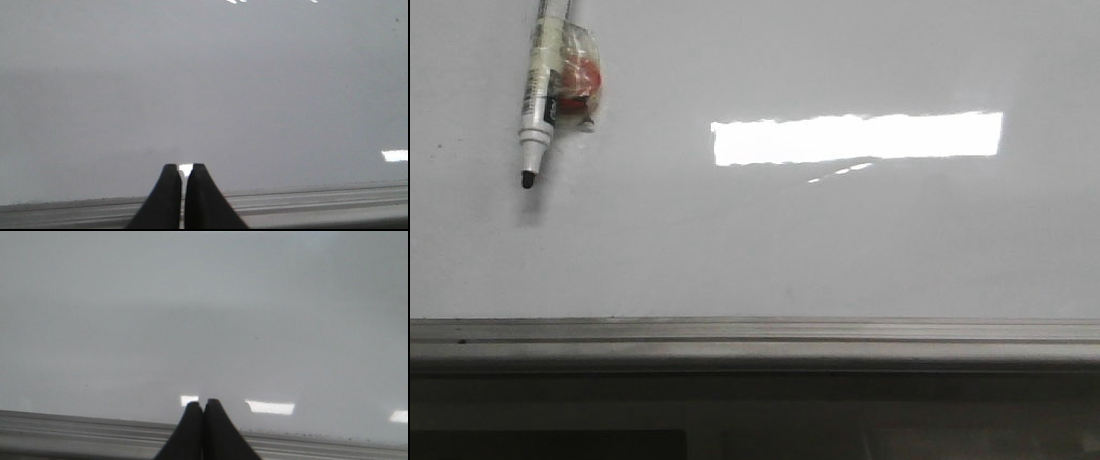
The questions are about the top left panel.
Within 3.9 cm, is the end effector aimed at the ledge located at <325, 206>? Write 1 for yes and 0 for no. 0
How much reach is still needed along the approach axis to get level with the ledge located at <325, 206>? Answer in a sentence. The fingertips would draw level with the ledge located at <325, 206> after a forward move of 28 mm.
